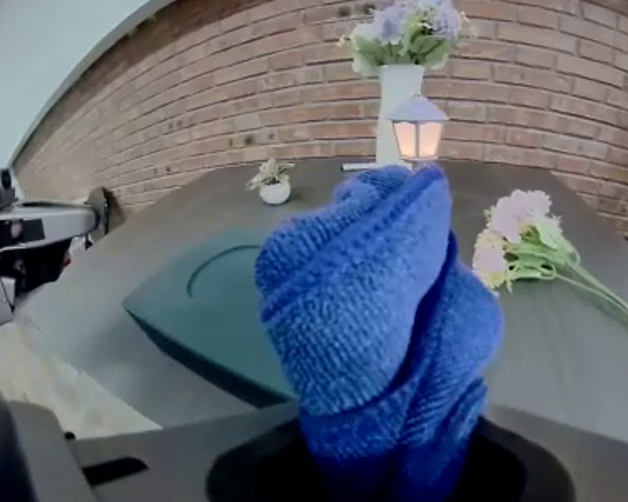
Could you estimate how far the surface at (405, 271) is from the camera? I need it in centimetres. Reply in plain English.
That's 5.8cm.

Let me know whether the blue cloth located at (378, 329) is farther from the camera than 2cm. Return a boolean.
true

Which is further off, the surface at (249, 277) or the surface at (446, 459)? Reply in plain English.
The surface at (249, 277), by depth.

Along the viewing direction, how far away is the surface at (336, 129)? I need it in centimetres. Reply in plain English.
Its depth is about 77.6cm.

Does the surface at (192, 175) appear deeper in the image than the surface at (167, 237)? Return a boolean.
true

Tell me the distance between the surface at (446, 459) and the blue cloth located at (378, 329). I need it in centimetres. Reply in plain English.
That's roughly 4.6cm.

